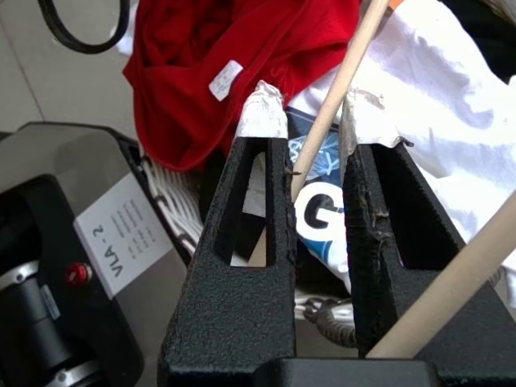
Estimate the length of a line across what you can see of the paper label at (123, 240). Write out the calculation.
True size ~ 9.8 cm
Endpoints: (101, 196), (141, 273)
Size in pixels = sqrt((141 - 101)**2 + (273 - 196)**2) = 87 px
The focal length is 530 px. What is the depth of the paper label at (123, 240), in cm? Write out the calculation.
Distance = focal length * true size / size in pixels = 530 * 9.8 / 87 = 59.7 cm
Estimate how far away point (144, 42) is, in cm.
42.5
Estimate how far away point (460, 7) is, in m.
0.450
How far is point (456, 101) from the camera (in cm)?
38.1
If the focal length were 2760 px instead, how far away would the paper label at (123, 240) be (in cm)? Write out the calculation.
Distance = focal length * true size / size in pixels = 2760 * 9.8 / 87 = 310.9 cm
